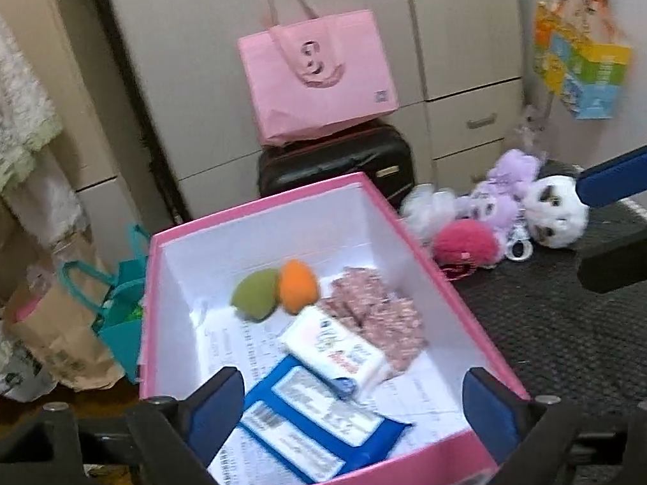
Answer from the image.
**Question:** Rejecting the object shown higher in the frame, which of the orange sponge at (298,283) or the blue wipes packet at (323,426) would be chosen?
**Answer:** the blue wipes packet

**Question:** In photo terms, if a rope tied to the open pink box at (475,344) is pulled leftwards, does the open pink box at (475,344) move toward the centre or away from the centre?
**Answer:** toward the centre

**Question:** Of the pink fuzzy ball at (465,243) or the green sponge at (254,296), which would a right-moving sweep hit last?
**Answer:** the pink fuzzy ball

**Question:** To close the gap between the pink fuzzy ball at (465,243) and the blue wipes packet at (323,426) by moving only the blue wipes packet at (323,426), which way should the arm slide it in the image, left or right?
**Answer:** right

